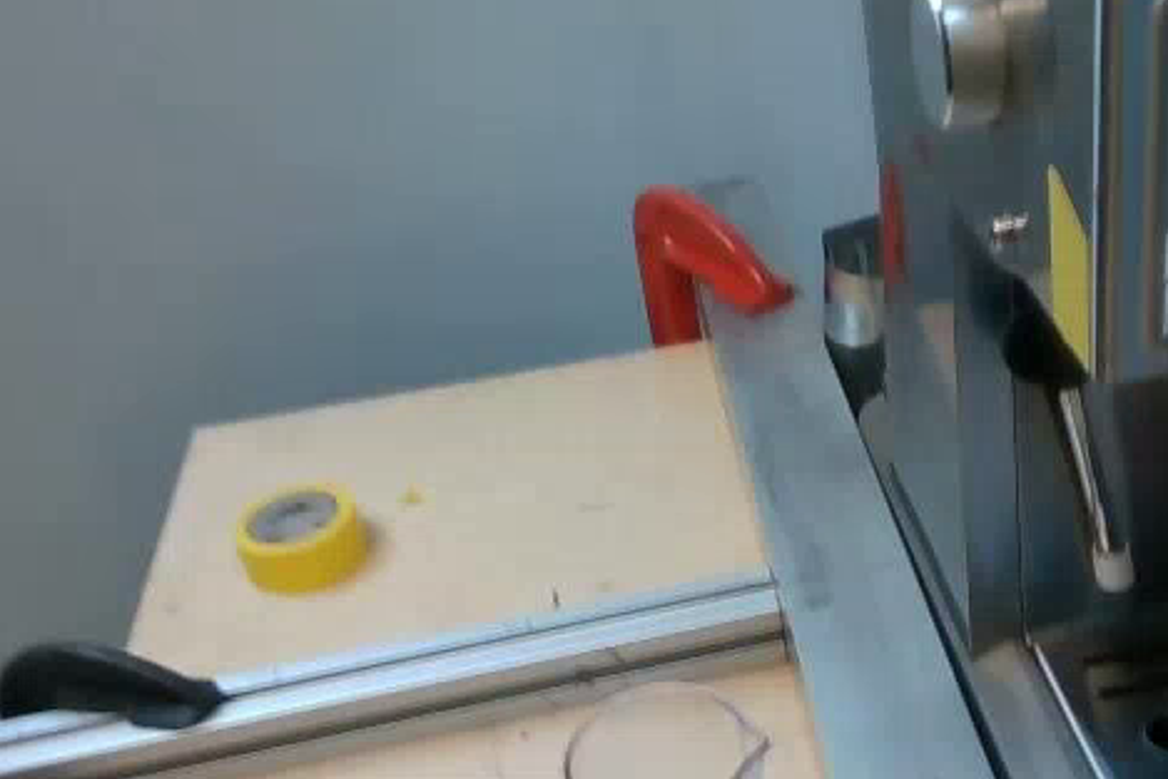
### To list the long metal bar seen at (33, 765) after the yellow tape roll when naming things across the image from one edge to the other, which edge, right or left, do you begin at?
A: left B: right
B

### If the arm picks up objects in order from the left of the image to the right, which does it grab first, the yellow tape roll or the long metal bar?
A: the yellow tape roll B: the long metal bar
B

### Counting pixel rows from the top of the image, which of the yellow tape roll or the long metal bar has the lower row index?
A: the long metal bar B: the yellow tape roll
B

